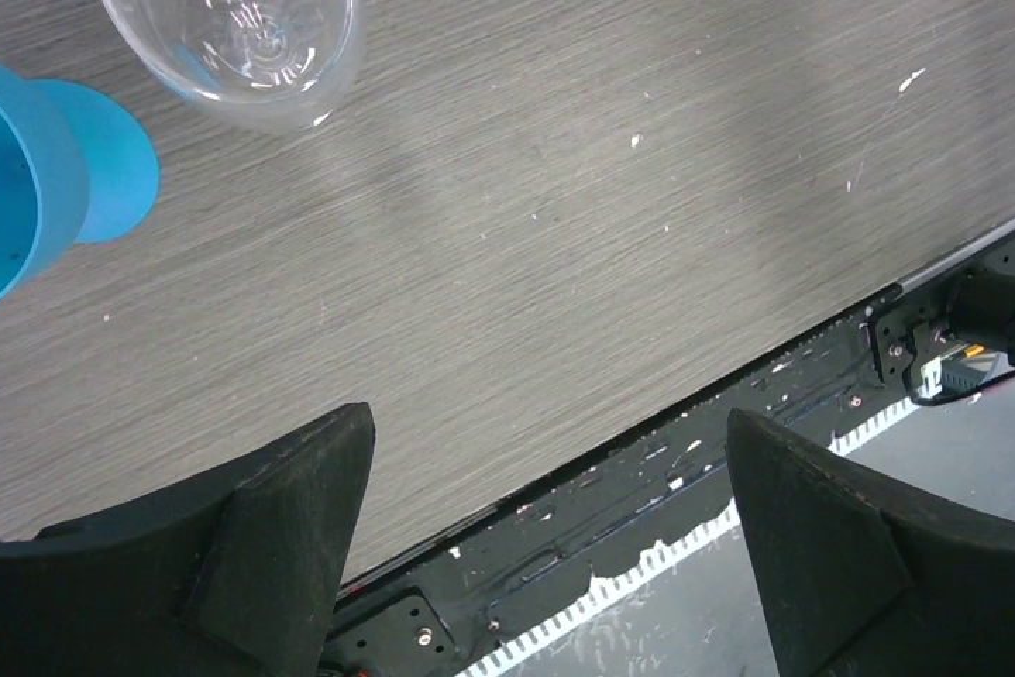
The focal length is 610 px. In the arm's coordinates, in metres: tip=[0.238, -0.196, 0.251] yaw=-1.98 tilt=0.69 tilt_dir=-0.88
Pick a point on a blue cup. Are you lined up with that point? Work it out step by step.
Blue cup: pixel (58, 154)
Where the gripper would land, going straight down: (409, 273)
Gap right in the picture: about -0.118 m
Gap up in the picture: about 0.062 m
Picture right, in the arm's axes = (cos(yaw), sin(yaw)) = (cos(-1.98), sin(-1.98)) = (-0.398, -0.917)
Picture up, in the arm's axes = (-sin(yaw), cos(yaw)) = (0.917, -0.398)
Move = gap right * picture right + gap up * picture up = -0.118 * (-0.398, -0.917) + 0.062 * (0.917, -0.398) = (0.104, 0.084) m
Goal = tip + move = (0.238, -0.196) + (0.104, 0.084) = (0.342, -0.112) m
Length of the move = sqrt(0.104^2 + 0.084^2) = 0.134 m
Lined up (within 0.02 m)? 0.134 >= 0.02, so no
